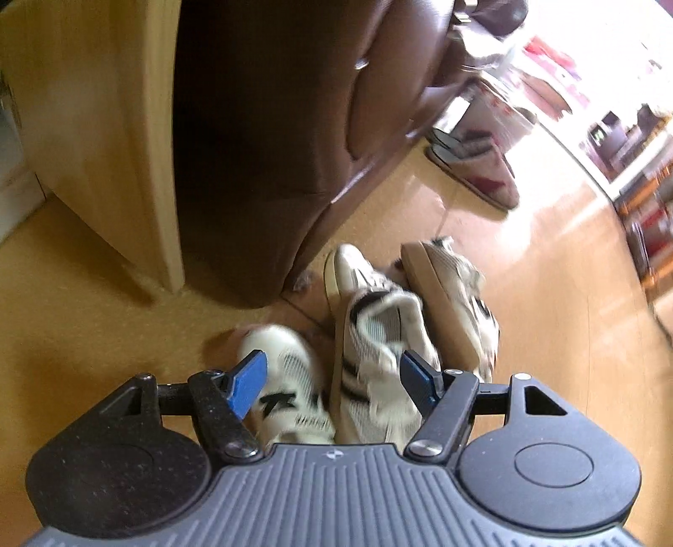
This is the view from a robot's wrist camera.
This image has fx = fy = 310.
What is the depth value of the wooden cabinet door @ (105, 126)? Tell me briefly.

About 11.9cm.

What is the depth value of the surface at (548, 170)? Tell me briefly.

About 99.7cm.

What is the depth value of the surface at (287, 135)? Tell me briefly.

About 14.8cm.

